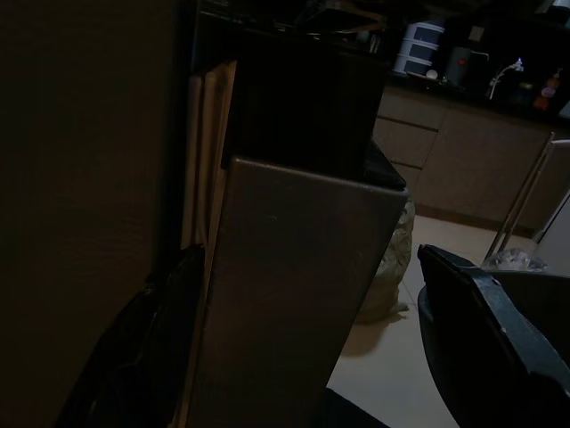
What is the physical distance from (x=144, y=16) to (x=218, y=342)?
10.7cm

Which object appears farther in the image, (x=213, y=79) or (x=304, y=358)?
(x=304, y=358)

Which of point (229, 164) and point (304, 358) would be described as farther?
point (304, 358)

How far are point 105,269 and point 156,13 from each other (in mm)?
83

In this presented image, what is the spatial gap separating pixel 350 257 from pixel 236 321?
0.156 ft

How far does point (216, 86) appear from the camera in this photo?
3.96 inches

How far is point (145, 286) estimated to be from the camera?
3.30 inches

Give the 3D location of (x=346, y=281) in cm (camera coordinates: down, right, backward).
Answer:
(2.2, 2.0, -12.1)

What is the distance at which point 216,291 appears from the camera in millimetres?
122

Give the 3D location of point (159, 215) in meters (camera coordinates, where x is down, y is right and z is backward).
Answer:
(0.000, -0.041, -0.118)

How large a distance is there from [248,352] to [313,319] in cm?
2.9

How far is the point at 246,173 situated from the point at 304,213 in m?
0.021

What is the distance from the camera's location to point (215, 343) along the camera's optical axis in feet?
0.444

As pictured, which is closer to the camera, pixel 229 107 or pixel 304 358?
pixel 229 107

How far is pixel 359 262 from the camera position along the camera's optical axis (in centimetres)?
11.7

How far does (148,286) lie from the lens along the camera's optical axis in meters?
0.083

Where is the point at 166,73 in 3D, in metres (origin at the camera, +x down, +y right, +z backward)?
(-0.038, -0.033, -0.098)

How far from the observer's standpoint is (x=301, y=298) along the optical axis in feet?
0.410

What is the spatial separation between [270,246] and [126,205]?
0.047 m

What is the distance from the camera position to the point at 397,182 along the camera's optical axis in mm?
107

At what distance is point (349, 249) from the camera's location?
0.115 metres
